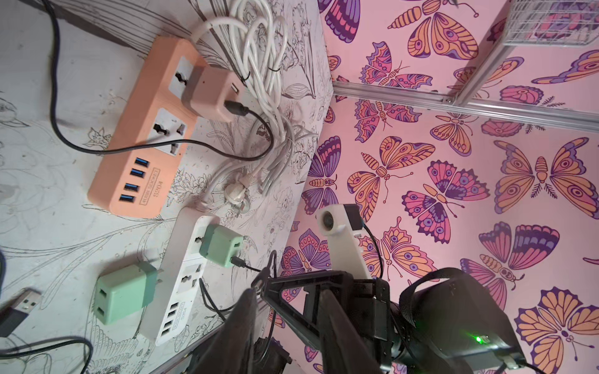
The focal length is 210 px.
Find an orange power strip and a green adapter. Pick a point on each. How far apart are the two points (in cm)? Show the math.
Orange power strip: at (134, 178), depth ≈ 18.1 cm
Green adapter: at (125, 287), depth ≈ 20.4 cm
Difference across the image ≈ 10.2 cm
Depth difference = 20.4 - 18.1 = 2.3 cm
Total distance = sqrt(difference across the image^2 + depth difference^2) = sqrt(10.2^2 + 2.3^2) = 10.5 cm
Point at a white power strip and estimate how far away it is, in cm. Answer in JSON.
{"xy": [167, 312], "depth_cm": 25.7}
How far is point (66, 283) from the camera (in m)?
0.180
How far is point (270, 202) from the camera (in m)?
0.521
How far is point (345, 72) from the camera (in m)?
0.707
